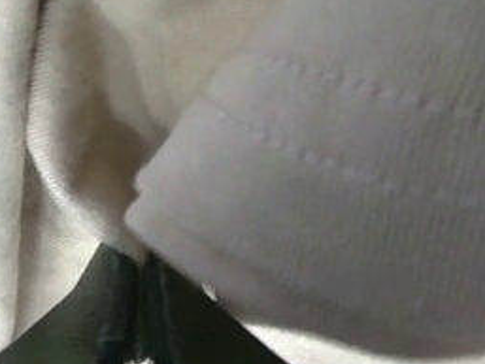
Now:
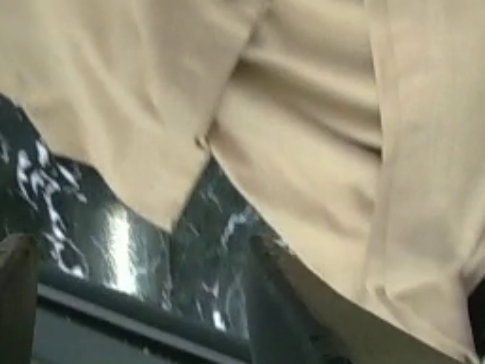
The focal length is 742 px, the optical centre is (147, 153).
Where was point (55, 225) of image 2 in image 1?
out of view
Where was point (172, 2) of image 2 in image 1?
out of view
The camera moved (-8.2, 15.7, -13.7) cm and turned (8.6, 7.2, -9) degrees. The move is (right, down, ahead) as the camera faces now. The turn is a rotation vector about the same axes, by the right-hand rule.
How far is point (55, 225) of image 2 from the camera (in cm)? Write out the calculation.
Same point in image 1: out of view, so can't triangulate
Depth ≈ 47.2 cm
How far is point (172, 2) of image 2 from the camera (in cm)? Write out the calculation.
Same point in image 1: out of view, so can't triangulate
Depth ≈ 32.1 cm
